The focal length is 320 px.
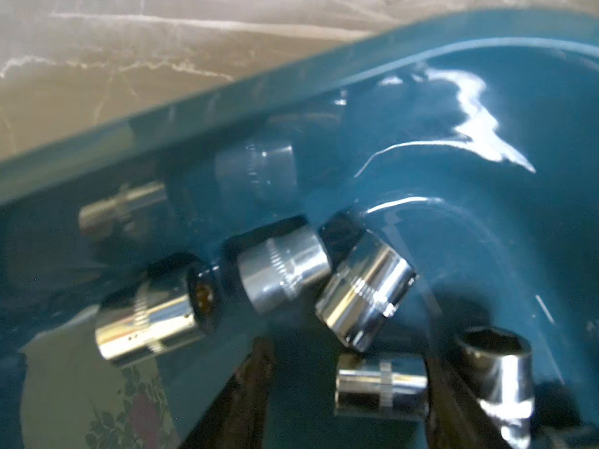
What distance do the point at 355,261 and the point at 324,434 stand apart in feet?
0.162

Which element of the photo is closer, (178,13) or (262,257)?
(262,257)

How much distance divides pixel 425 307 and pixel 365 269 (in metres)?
0.024

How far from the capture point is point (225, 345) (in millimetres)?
103

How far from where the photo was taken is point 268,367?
0.319 ft

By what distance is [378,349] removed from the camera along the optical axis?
0.311 feet

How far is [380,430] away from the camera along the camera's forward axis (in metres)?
0.097

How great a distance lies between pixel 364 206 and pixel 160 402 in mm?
80

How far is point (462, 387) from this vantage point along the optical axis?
77 mm

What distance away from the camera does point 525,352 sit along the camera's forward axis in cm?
7.9

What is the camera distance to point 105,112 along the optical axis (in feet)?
0.364

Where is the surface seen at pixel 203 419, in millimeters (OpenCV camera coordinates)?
(-20, 40, 78)

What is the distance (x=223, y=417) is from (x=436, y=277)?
0.065 metres

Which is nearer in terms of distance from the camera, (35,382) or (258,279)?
(258,279)

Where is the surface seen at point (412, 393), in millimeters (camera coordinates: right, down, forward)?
(30, 41, 84)

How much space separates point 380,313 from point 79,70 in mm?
121

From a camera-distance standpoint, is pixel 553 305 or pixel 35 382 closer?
pixel 553 305

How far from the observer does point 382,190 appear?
92 mm

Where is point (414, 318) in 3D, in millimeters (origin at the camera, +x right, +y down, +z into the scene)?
(35, 26, 94)

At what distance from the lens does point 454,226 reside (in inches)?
3.61

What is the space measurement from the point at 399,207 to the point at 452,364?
0.143 ft
